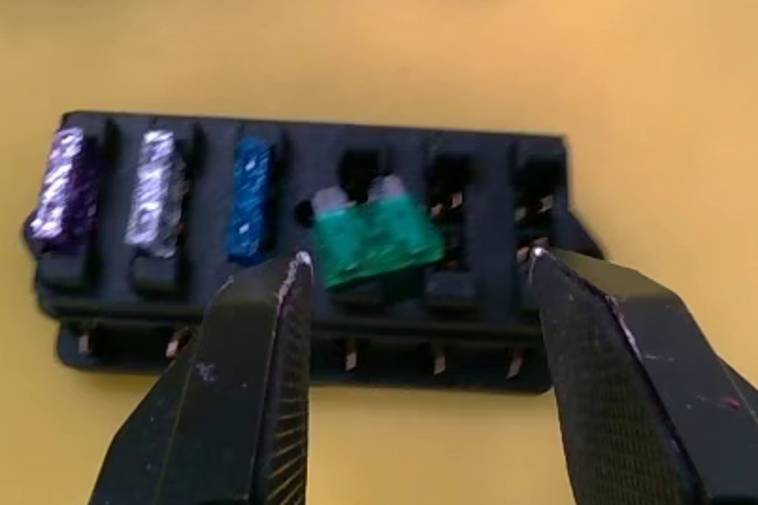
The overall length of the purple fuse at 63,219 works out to 2.0 cm.
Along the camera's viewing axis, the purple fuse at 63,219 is 11.8 cm out.
